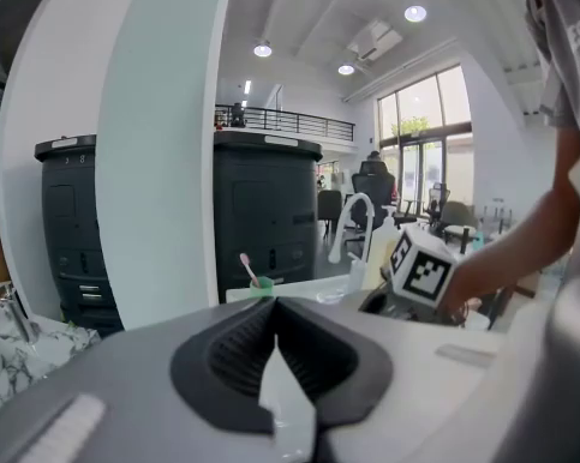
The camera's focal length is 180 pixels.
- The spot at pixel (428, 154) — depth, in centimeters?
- 433.1cm
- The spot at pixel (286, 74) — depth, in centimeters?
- 466.9cm
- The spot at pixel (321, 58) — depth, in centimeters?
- 432.5cm
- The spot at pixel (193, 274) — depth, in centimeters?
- 33.1cm
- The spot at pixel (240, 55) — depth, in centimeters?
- 385.0cm
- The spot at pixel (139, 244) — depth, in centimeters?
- 28.1cm
